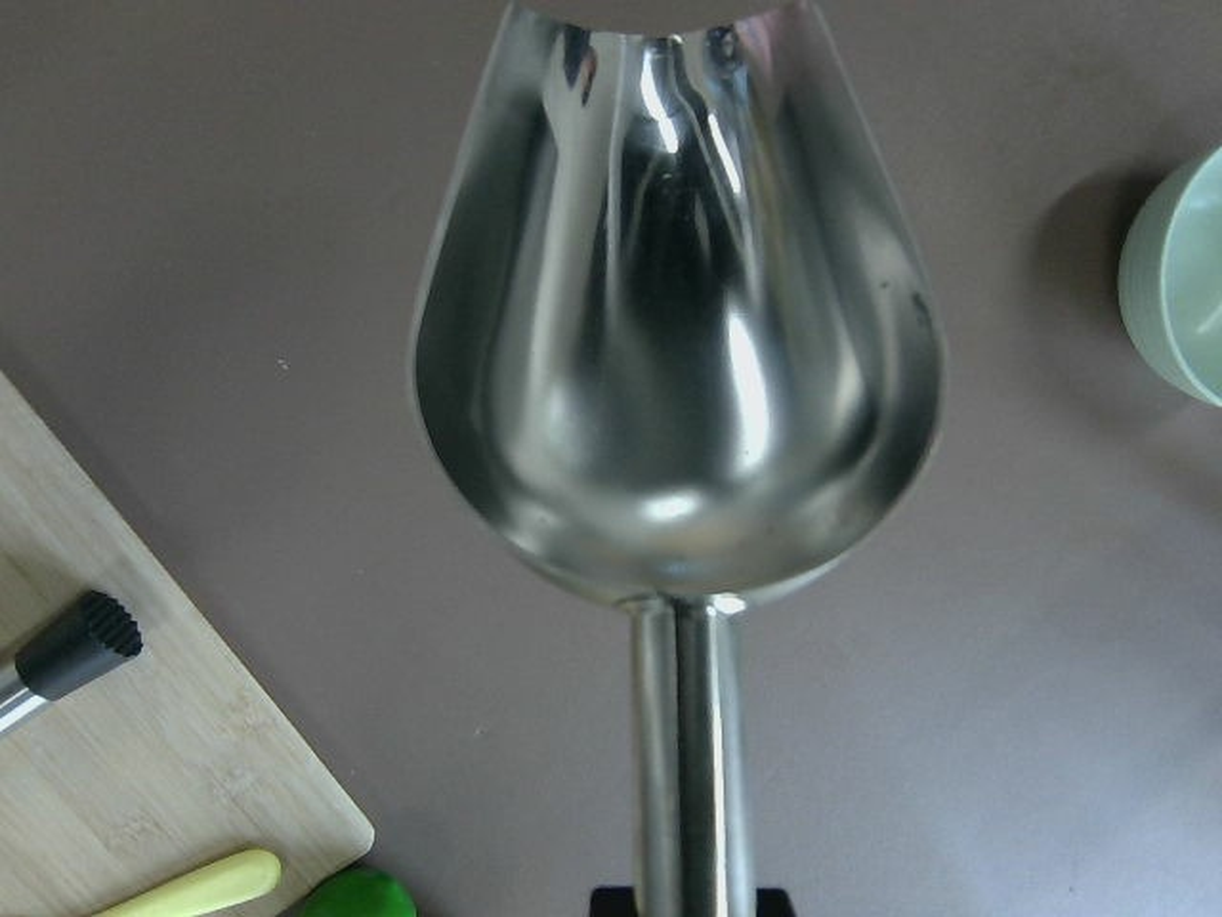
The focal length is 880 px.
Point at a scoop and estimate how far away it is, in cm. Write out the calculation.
Location: (680, 352)
Edge pixels: (440, 460), (923, 460)
Size in the image = 923 - 440 = 483 px
Actual size: about 7.4 cm
Distance = focal length * actual size / size in the image = 880 * 7.4 / 483 = 13.5 cm
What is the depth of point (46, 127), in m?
0.350
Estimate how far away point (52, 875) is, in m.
0.369
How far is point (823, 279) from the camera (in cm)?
13.6
